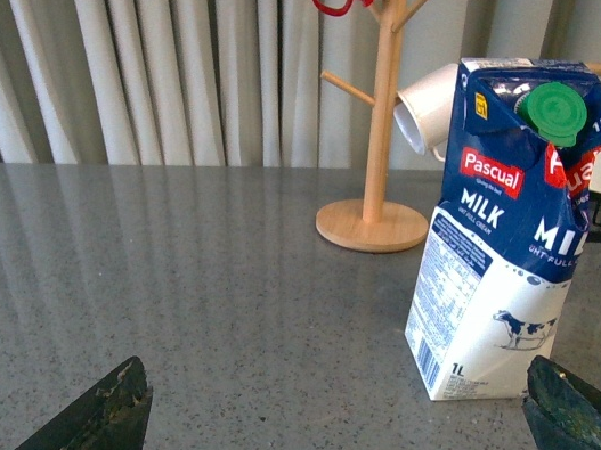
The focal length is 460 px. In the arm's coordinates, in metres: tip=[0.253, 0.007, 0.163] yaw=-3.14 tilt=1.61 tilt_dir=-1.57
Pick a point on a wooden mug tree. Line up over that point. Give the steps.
Wooden mug tree: pixel (374, 158)
Where the gripper would land: below the image
Error right in the image ≈ 0.084 m
Error up in the image ≈ 0.402 m
Image right, in the arm's axes = (cos(yaw), sin(yaw)) = (cos(-3.14), sin(-3.14)) = (-1.000, -0.002)
Image up, in the arm's axes = (-sin(yaw), cos(yaw)) = (0.002, -1.000)
Move = error right × image right + error up × image up = 0.084 × (-1.000, -0.002) + 0.402 × (0.002, -1.000) = (-0.083, -0.402) m
Goal = tip + move = (0.253, 0.007) + (-0.083, -0.402) = (0.170, -0.395) m
Distance to move = √((-0.083)² + (-0.402)²) = 0.410 m
Lined up before the move (within 0.02 m)? 0.410 ≥ 0.02, so no
